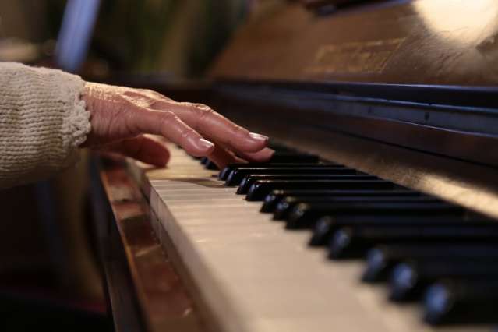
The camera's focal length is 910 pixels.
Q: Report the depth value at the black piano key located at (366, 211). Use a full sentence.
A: The camera's distance to the black piano key located at (366, 211) comes out to 44.9 centimetres.
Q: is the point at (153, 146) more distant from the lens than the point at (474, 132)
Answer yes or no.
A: Yes
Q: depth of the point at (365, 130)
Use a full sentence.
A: Along the camera's viewing axis, the point at (365, 130) is 62.7 centimetres out.
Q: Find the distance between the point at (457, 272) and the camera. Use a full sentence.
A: The point at (457, 272) sits 37.4 centimetres from the camera.
